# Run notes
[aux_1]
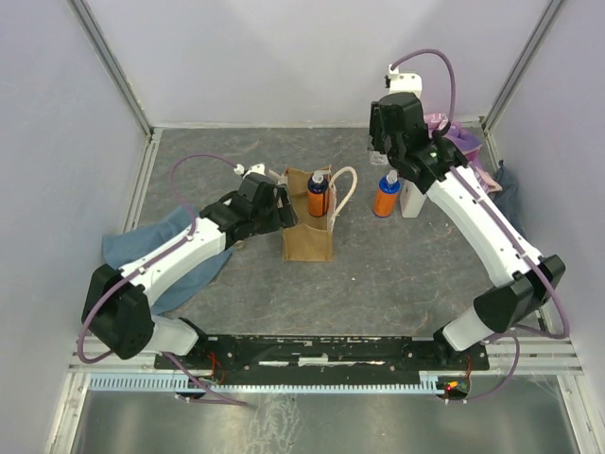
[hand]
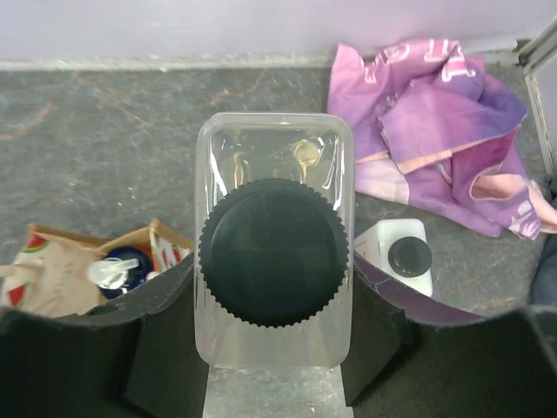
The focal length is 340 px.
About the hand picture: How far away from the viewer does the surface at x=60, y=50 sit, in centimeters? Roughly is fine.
52 centimetres.
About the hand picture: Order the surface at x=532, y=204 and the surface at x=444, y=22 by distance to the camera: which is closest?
The surface at x=532, y=204.
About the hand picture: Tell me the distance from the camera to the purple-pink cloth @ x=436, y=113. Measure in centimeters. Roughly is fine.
46 centimetres.
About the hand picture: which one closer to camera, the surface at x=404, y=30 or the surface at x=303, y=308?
The surface at x=303, y=308.
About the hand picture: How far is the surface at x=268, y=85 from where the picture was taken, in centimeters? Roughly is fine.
54 centimetres.
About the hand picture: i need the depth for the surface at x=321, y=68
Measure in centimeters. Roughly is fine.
55 centimetres.
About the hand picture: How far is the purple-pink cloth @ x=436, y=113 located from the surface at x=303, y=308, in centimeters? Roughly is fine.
45 centimetres.
